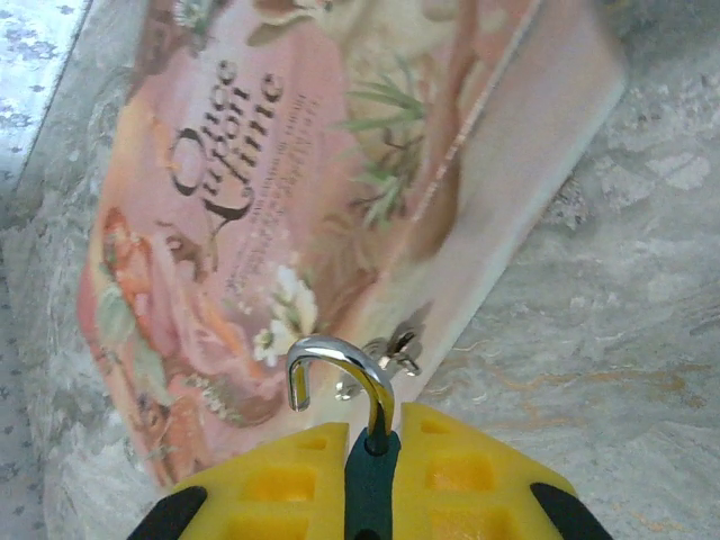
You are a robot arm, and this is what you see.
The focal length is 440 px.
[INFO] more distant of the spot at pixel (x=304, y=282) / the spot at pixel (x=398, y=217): the spot at pixel (x=304, y=282)
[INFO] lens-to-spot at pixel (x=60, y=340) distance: 53cm
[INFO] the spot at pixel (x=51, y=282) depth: 55cm
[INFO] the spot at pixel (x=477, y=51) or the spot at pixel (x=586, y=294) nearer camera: the spot at pixel (x=477, y=51)
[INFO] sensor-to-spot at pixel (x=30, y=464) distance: 65cm
